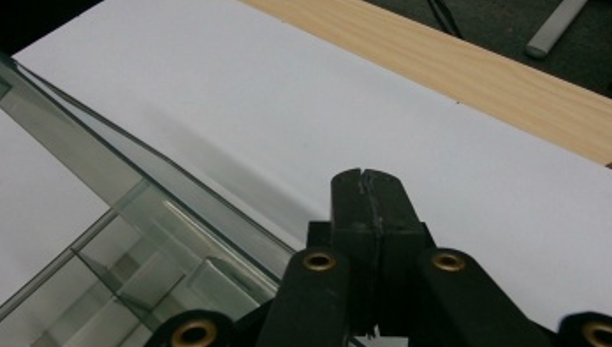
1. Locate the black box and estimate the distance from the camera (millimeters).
no black box in this image
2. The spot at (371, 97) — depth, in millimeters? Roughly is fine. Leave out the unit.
332
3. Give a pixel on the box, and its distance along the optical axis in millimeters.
(123, 266), 273 millimeters
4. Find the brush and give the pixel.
not in view
